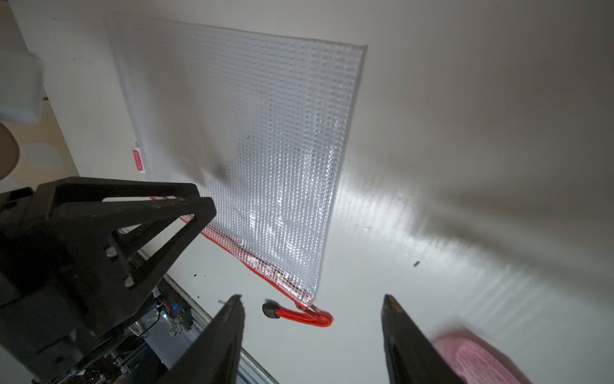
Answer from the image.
[INFO] pixel <187, 29> z distance from camera (m): 0.130
[INFO] direct distance pixel <281, 231>–pixel <523, 275> (m): 0.127
[INFO] pixel <353, 190> depth (from camera) (m): 0.114
[INFO] distance from camera to pixel <170, 295> (m): 0.346
[INFO] viewer distance to pixel <533, 121> (m): 0.071
